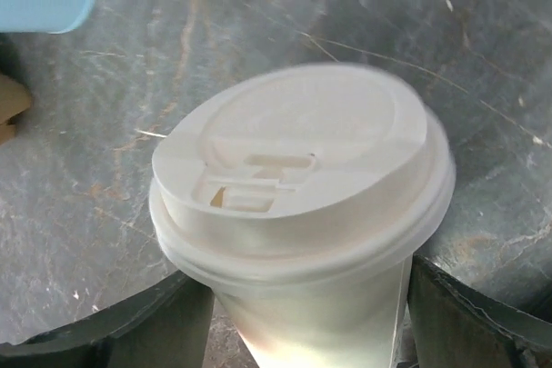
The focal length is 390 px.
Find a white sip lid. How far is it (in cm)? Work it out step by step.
Position in the image: (304, 170)
Endpoints: (150, 193), (450, 157)
Apparent span = √((450 - 150)² + (193 - 157)²) = 302 px
Actual span ≈ 8.3 cm
Distance = focal length × actual span / apparent span = 390 × 8.3 / 302 = 10.7 cm
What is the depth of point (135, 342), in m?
0.08
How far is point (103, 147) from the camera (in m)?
0.26
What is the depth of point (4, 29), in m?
0.20
